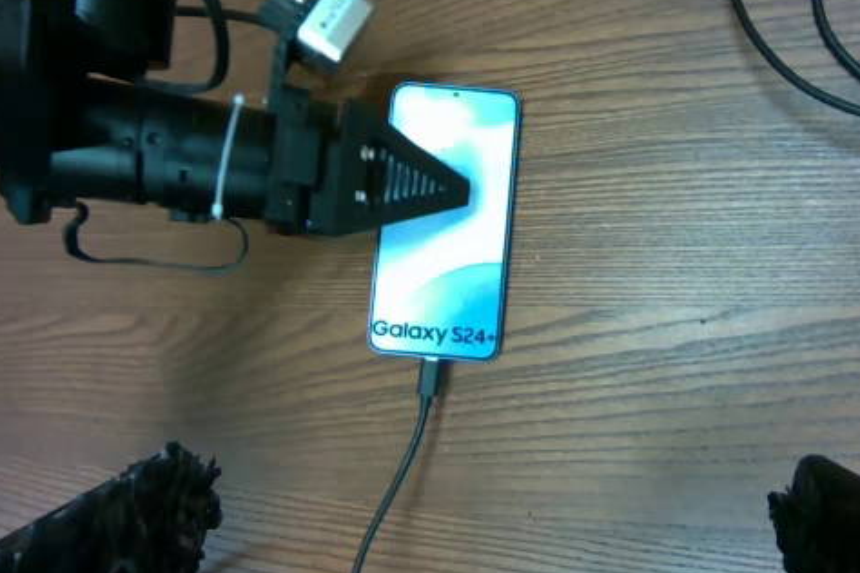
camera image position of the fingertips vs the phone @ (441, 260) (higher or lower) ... Lower
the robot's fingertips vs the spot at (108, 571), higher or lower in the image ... Higher
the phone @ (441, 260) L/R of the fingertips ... Left
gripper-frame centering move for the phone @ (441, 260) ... Left 40 mm, down 68 mm
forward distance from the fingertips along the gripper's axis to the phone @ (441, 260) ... 245 mm
